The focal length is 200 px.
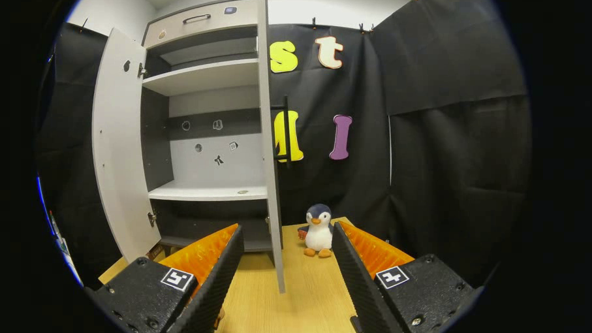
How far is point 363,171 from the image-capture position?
123.1cm

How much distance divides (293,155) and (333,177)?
0.978 ft

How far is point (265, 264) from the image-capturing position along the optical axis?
646 mm

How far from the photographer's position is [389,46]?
3.092 ft

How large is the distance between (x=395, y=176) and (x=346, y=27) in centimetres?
128.8

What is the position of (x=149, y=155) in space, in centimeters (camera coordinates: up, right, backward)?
(4.1, -53.2, -57.1)

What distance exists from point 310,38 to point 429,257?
1380 millimetres

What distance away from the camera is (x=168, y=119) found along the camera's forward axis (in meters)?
0.70

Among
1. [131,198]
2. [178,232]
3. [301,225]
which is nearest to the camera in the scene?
[131,198]

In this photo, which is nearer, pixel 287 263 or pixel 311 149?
pixel 287 263

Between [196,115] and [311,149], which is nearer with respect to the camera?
[196,115]

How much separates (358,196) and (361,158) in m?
0.29

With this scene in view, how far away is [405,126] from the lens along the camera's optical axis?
41.36 inches

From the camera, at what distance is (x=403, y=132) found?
108.0 centimetres

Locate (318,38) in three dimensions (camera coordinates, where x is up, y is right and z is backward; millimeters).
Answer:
(959, 172, -1031)

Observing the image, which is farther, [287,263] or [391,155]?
[391,155]

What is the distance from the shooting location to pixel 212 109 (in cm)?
73.5

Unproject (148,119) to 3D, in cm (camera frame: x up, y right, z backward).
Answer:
(19.1, -53.5, -54.5)

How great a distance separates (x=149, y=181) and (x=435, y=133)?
1.33m

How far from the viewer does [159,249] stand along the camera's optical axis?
0.58 meters

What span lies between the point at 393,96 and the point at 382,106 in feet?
0.41

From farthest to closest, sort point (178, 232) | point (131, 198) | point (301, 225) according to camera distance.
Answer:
point (301, 225), point (178, 232), point (131, 198)

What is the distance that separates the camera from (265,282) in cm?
53.7
